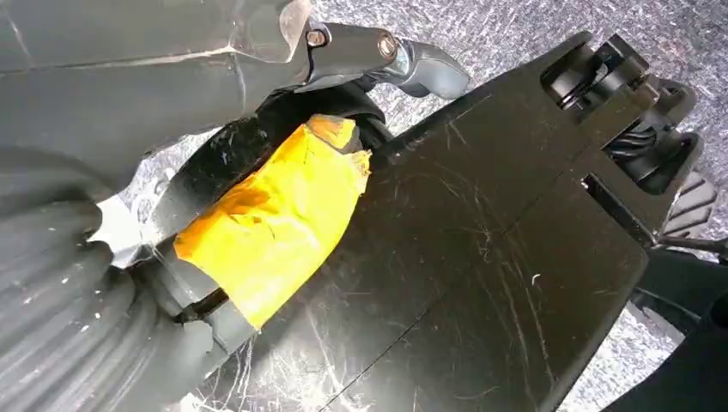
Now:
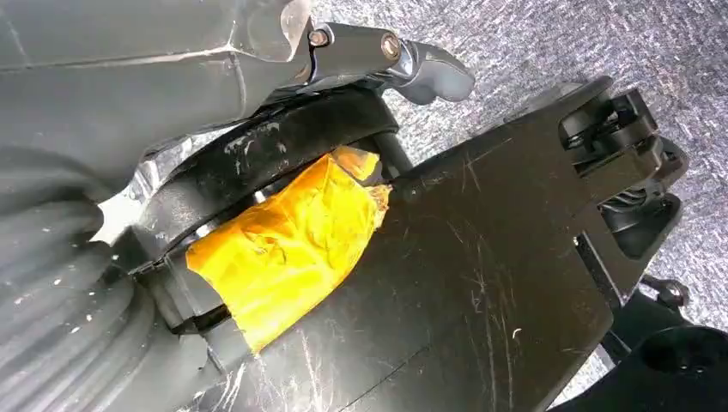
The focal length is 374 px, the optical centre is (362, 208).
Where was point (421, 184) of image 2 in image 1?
[405, 147]
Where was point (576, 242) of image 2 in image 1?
[585, 185]
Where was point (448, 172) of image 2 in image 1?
[430, 132]
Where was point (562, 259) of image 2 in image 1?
[573, 202]
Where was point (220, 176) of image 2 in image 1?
[209, 169]
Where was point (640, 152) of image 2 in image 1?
[635, 88]
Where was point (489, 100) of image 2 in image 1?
hidden
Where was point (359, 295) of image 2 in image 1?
[357, 258]
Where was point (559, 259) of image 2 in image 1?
[569, 202]
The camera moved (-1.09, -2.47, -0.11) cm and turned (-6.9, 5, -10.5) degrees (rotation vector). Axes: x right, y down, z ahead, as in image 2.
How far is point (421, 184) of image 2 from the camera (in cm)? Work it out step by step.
Match in image 1: (405, 147)
Lens distortion: small
Without the rotation = (405, 147) rotated by (6.9, -5, 10.5) degrees = (388, 107)
Disparity in y = 107 - 184 = -77 px
Pixels from centre = 107 - 208 = -101 px
Depth = (focal length * move down - pixels from centre * move ahead) / disparity = (374 * (-2.47) - (-101) * (-0.11)) / (-77) = (-923.78 - 11.11) / (-77) = -934.89 / (-77) = 12.1 cm
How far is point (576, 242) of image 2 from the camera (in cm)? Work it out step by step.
Match in image 1: (585, 185)
Lens distortion: small
Without the rotation = (585, 185) rotated by (6.9, -5, 10.5) degrees = (549, 178)
Disparity in y = 178 - 242 = -64 px
Pixels from centre = 178 - 208 = -30 px
Depth = (focal length * move down - pixels from centre * move ahead) / disparity = (374 * (-2.47) - (-30) * (-0.11)) / (-64) = (-923.78 - 3.3) / (-64) = -927.08 / (-64) = 14.5 cm
